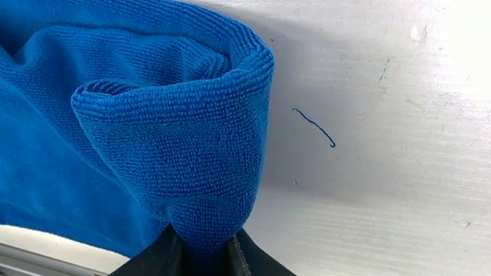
Compared with the jaws, the royal-blue soft cloth towel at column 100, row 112 is off to the left.
